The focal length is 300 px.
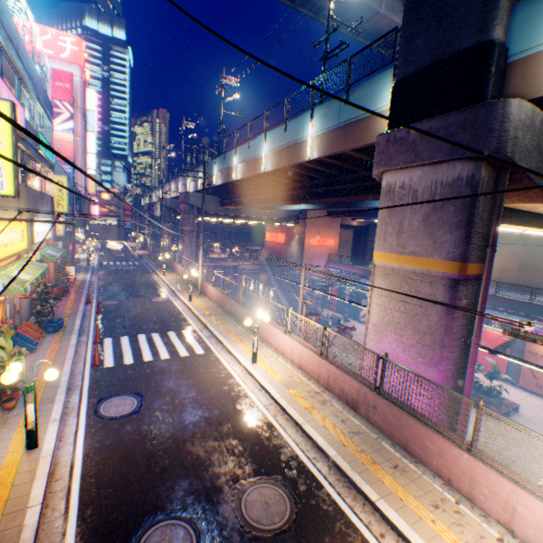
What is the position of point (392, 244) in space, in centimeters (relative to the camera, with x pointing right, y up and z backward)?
(413, 93, -1021)

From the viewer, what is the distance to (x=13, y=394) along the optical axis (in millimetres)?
8634

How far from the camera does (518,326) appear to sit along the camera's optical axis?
17.2ft

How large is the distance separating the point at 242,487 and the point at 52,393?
6864 millimetres

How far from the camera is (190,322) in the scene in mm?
17580

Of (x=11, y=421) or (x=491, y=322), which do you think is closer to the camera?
(x=11, y=421)

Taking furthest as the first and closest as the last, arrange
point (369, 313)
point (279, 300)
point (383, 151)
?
point (279, 300) → point (369, 313) → point (383, 151)

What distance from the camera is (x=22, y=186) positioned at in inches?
474

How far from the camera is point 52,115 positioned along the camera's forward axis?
18832 mm

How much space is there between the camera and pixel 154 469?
23.3 feet

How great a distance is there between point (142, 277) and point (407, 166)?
26846mm

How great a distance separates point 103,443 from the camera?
774cm

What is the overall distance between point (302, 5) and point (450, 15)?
22.9 metres

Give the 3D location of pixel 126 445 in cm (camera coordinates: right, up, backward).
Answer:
(-382, -455, -774)

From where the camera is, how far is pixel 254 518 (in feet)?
20.1

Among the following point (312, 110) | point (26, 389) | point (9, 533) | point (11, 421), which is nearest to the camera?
point (9, 533)

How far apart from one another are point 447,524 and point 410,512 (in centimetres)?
69

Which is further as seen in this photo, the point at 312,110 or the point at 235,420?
the point at 312,110

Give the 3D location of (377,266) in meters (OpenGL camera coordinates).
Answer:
(3.86, 0.19, -10.87)

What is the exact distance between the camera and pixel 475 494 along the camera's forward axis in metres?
6.62

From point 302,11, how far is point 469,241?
2815 centimetres

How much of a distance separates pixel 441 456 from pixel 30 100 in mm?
22595

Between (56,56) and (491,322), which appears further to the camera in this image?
(56,56)
